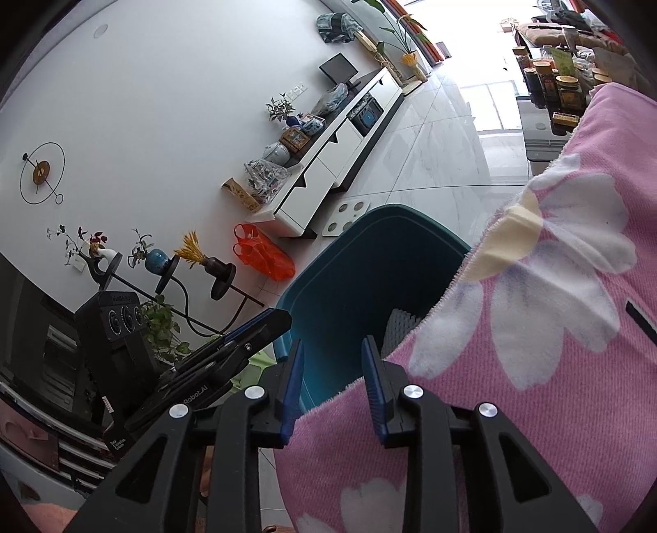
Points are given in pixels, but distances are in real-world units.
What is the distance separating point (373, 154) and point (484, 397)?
2.012 m

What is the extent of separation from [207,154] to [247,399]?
1.817 metres

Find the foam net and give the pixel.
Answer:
[400,324]

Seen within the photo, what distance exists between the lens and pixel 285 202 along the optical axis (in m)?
1.468

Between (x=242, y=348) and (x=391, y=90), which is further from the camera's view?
(x=391, y=90)

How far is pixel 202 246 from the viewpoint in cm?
151.7

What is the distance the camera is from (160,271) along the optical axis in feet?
3.630

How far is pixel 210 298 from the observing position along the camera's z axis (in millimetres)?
1566

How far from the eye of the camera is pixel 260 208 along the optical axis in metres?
1.584

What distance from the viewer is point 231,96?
4.549 ft

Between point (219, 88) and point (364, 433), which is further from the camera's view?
point (219, 88)

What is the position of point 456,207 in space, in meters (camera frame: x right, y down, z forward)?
(0.583, -0.357, 1.028)

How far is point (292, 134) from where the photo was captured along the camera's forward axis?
157.9cm

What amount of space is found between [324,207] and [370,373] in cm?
180.6

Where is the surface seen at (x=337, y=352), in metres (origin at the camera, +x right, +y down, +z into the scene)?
(0.009, 0.088, 0.317)

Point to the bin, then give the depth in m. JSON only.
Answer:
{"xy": [349, 270], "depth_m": 0.291}

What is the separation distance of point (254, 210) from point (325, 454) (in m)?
1.684

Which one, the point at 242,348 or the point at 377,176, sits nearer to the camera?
the point at 242,348

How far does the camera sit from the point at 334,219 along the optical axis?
1608 millimetres
